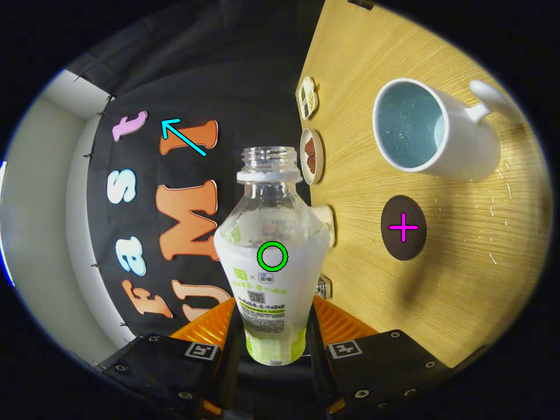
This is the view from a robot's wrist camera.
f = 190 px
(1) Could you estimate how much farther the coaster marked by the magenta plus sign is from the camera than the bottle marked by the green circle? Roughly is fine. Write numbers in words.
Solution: One hundred fifty-seven millimetres.
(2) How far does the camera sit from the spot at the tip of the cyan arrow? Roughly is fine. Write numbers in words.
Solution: Seven hundred forty-nine millimetres.
